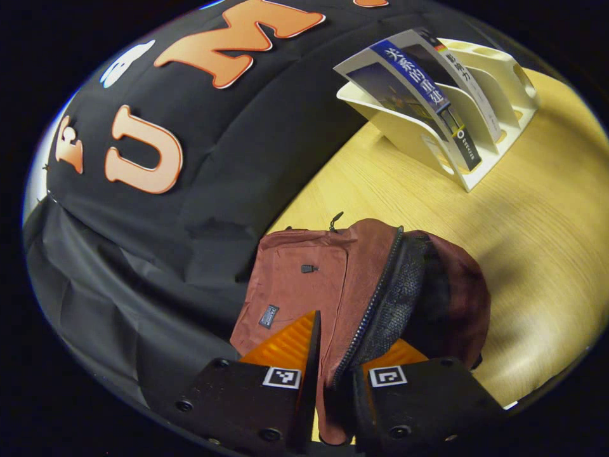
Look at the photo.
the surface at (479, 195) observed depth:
193 millimeters
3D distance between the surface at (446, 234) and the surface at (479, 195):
81 millimeters
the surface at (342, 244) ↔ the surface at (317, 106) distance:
427 millimeters
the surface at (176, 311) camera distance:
573 millimeters
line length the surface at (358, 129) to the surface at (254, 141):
311 millimeters
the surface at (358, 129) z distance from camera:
536 millimeters
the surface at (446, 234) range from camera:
219 millimeters
